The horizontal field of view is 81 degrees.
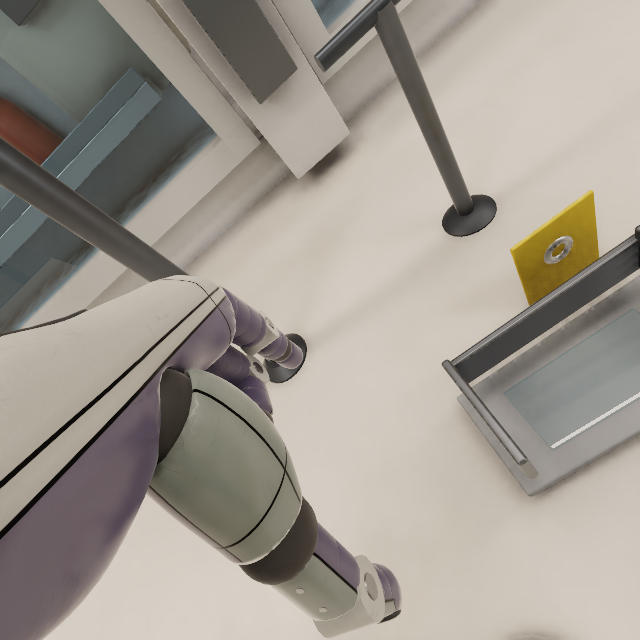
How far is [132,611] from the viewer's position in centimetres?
35.3

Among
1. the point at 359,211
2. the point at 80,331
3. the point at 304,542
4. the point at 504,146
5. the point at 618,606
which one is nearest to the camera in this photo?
the point at 80,331

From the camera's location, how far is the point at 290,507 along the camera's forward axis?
9.0 cm

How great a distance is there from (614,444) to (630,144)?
253 mm

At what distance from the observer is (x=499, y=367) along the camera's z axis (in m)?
0.275

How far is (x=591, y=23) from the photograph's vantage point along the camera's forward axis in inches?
15.97

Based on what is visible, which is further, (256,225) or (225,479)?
(256,225)

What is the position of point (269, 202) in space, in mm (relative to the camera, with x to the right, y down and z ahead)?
(-86, -201, 633)

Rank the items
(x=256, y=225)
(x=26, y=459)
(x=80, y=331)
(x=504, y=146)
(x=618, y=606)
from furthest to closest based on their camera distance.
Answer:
(x=256, y=225) → (x=504, y=146) → (x=618, y=606) → (x=80, y=331) → (x=26, y=459)

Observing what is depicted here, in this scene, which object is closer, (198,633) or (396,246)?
(198,633)

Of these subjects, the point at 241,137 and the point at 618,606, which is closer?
the point at 618,606

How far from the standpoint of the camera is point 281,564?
89 millimetres

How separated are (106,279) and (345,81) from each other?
0.501 m

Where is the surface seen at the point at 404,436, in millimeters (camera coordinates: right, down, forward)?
(66, 91, 289)

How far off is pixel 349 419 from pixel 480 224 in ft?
0.712

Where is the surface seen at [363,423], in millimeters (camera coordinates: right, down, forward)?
(37, 88, 315)

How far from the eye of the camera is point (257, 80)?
16.84 inches

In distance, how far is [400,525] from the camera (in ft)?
0.847

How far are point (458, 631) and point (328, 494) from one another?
0.120 meters

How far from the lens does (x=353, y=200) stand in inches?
19.40

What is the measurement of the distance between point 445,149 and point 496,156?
118 millimetres

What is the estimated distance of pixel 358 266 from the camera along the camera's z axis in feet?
1.379

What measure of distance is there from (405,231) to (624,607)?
0.331 meters
